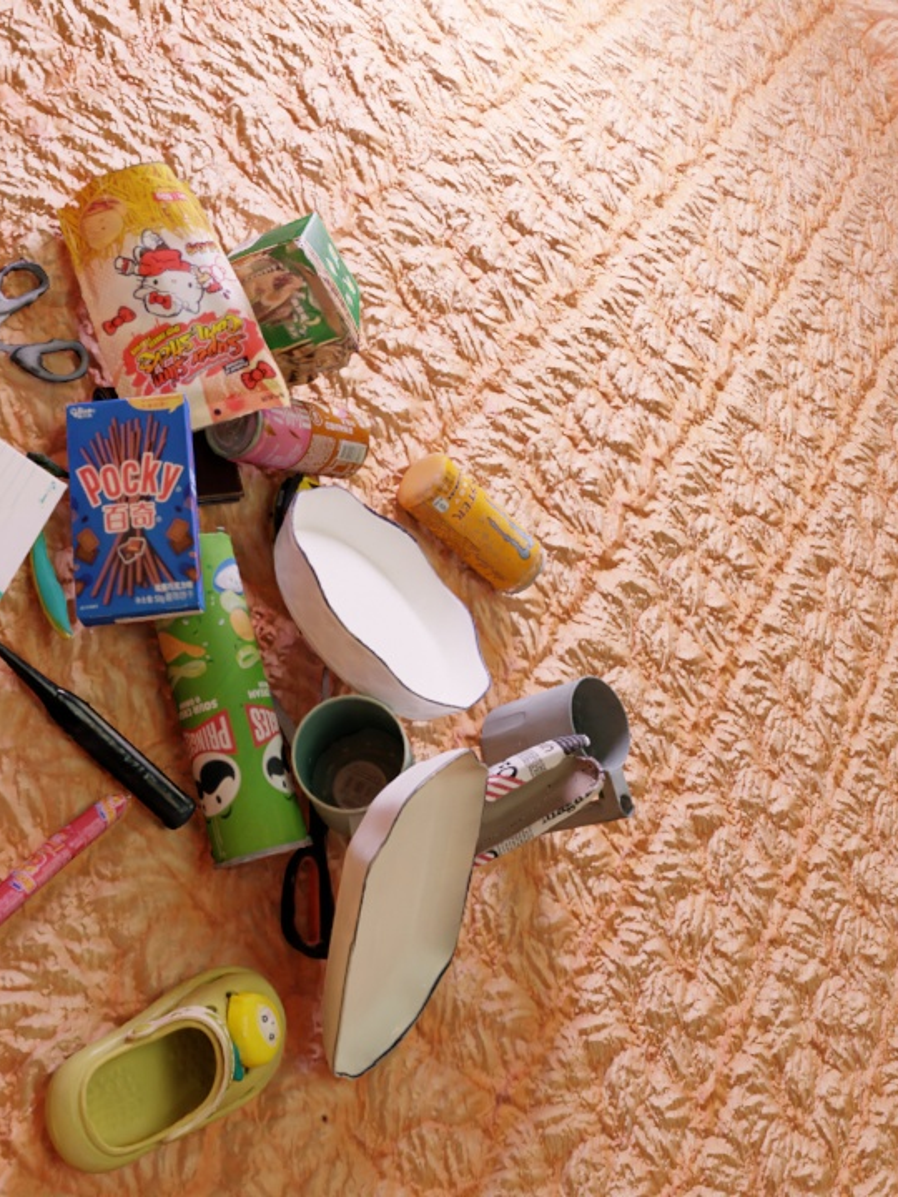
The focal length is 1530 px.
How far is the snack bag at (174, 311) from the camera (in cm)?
113.0
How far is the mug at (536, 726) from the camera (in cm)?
131.4
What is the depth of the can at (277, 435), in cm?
120.8
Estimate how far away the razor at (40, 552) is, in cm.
103.5
